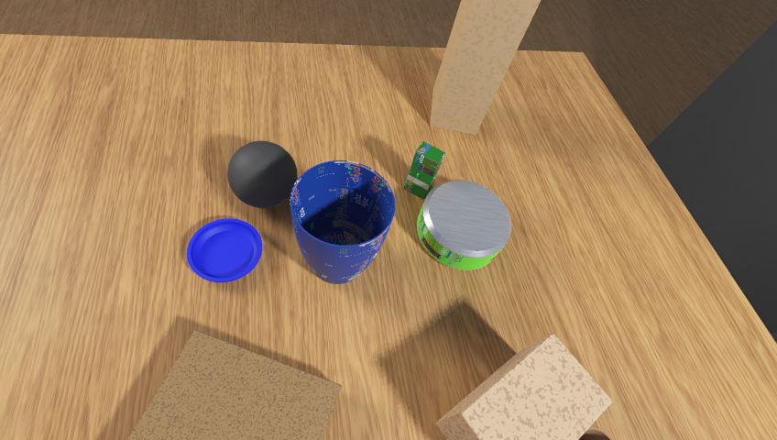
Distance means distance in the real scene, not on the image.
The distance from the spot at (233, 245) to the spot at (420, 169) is 18 cm.
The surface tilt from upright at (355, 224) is 12°.
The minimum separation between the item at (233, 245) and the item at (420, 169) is 15 cm.
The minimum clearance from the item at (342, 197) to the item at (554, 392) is 12 cm.
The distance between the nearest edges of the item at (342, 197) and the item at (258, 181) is 3 cm.
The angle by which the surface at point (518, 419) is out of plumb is 90°.
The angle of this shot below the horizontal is 57°.
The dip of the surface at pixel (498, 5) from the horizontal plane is 90°.
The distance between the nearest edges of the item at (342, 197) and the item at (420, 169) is 7 cm.
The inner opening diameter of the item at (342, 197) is 7 cm.
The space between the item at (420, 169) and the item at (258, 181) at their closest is 11 cm.
